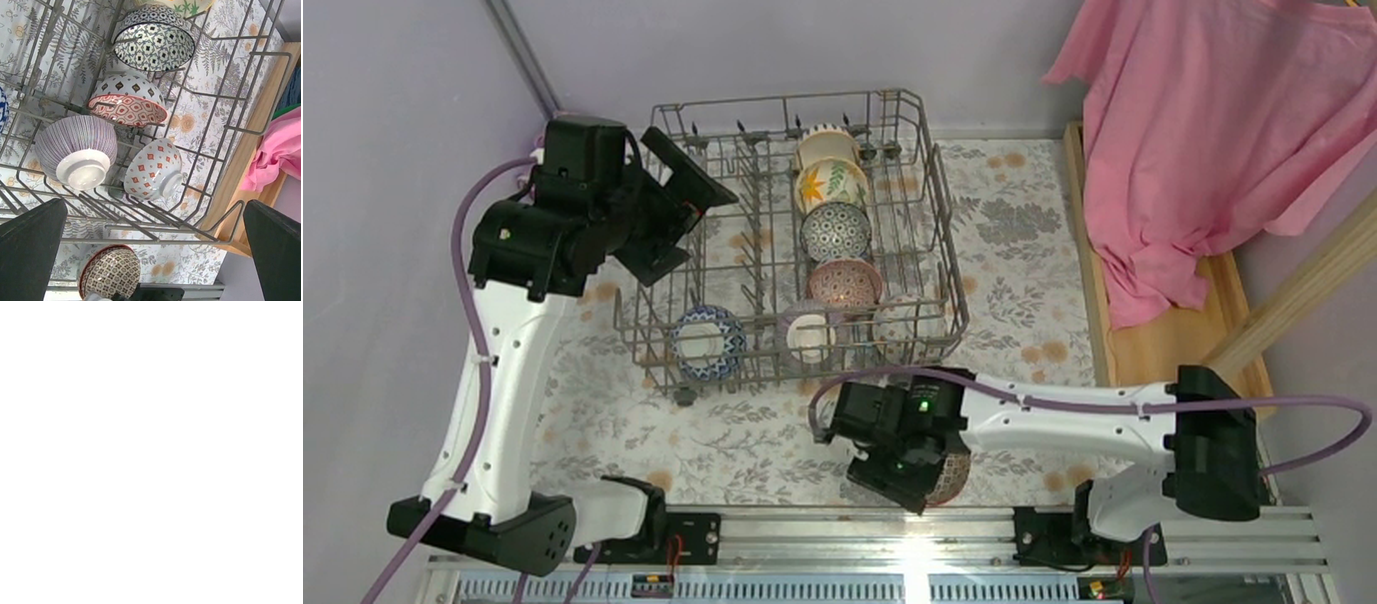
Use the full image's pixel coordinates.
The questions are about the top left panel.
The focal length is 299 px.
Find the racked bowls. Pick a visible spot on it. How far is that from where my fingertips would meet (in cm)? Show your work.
Where the fingertips would meet: at (153, 203), depth ~ 14.9 cm
Racked bowls: at (148, 40), depth ~ 43.1 cm
Ahead = object depth - fingertip depth = 43.1 - 14.9 = 28.2 cm
Right of the fingertips ~ -1.5 cm
Down from the fingertips ~ -20.1 cm
Distance = sqrt(ahead**2 + right**2 + down**2) = sqrt(28.2**2 + (-1.5)**2 + (-20.1)**2) = 34.7 cm
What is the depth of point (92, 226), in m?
0.551
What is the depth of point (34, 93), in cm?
39.5
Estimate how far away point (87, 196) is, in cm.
51.8
